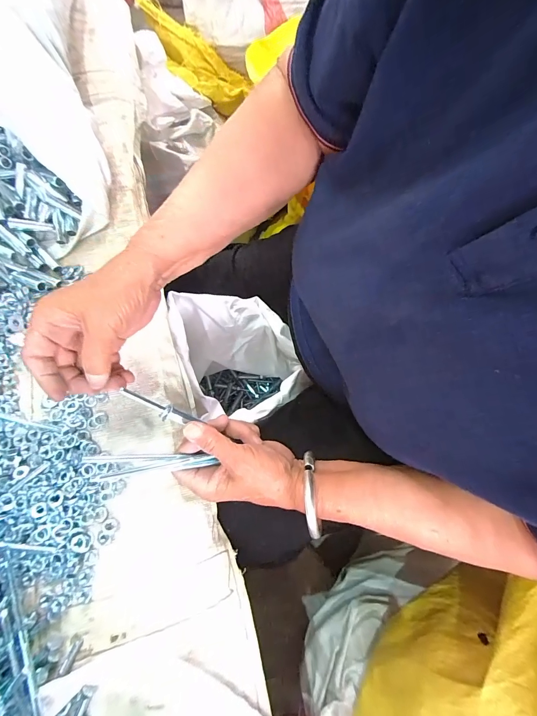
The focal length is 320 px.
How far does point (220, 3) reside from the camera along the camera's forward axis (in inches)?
25.63

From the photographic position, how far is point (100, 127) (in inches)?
17.03

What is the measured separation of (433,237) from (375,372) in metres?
0.116

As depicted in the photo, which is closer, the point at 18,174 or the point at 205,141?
the point at 18,174

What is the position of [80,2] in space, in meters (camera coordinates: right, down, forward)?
(-0.291, -0.551, 0.493)

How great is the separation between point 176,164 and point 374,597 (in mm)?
803

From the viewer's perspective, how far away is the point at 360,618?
412mm

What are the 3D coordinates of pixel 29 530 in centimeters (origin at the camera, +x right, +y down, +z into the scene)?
(-22.7, 16.4, 30.2)

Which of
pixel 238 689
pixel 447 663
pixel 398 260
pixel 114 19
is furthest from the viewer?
pixel 114 19

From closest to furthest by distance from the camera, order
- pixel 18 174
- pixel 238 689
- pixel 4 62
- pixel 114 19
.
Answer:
pixel 238 689
pixel 18 174
pixel 114 19
pixel 4 62

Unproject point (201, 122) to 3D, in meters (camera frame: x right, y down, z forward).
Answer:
(-0.140, -0.492, 0.663)

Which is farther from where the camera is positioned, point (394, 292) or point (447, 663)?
point (447, 663)

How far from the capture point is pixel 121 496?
0.320 m

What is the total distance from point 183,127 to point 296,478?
27.69 inches

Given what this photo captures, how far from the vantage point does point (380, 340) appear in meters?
0.252

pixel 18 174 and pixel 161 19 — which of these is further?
pixel 161 19

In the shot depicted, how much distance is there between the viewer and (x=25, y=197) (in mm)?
392

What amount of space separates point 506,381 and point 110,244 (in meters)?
0.423

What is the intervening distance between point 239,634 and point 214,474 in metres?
0.142

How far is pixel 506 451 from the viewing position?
19.6 centimetres

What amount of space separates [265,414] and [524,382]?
33.9 centimetres

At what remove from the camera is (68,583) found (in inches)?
11.74

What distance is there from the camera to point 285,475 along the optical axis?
0.297 m
